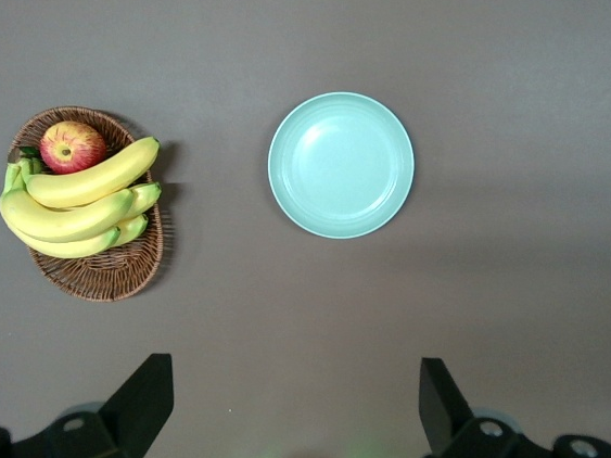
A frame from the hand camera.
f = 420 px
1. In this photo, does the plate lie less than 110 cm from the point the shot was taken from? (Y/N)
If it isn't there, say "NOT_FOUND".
Y
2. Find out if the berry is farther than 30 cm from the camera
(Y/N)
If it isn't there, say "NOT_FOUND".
NOT_FOUND
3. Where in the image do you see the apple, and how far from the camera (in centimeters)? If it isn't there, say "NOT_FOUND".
(71, 147), 54.8 cm
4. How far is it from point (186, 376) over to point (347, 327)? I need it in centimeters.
Around 27.5 cm.
